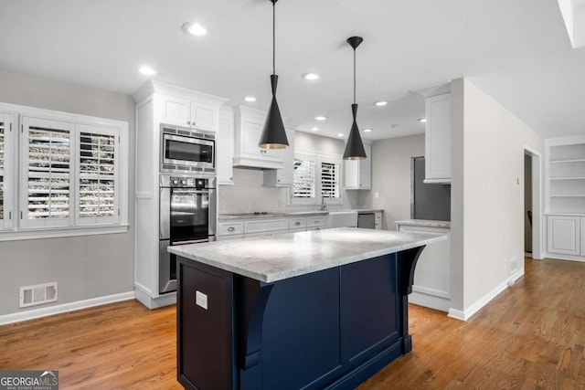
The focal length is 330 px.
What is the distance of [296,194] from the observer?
5965 mm

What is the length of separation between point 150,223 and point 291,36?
243 centimetres

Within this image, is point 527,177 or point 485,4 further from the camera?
point 527,177

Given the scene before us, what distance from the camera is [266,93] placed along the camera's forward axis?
393 centimetres

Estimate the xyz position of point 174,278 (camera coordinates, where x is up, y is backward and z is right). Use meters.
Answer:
(-0.92, -3.70, -1.31)

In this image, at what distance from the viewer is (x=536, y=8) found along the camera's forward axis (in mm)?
2109

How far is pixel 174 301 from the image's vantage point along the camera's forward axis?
12.6 ft

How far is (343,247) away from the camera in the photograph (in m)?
2.05

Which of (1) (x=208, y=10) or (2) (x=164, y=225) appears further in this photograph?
(2) (x=164, y=225)

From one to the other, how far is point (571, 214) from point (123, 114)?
25.3 feet

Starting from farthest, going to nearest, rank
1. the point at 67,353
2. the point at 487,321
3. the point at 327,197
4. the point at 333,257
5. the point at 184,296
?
the point at 327,197
the point at 487,321
the point at 67,353
the point at 184,296
the point at 333,257

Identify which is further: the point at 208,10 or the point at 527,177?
the point at 527,177

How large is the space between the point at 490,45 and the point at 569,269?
4901 millimetres

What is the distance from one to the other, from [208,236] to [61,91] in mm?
2166

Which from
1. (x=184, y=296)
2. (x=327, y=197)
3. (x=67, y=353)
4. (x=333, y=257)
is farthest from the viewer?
(x=327, y=197)

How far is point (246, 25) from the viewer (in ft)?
7.72

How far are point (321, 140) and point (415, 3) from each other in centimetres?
437

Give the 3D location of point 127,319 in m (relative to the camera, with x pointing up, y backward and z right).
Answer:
(-1.24, -3.33, -1.64)

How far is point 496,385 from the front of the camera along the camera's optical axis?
2.21m

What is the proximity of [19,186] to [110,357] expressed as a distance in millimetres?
1915

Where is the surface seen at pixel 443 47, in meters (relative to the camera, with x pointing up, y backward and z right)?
(1.18, -2.66, 1.20)

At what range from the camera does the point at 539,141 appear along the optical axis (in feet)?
21.0

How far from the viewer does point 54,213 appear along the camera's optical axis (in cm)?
340
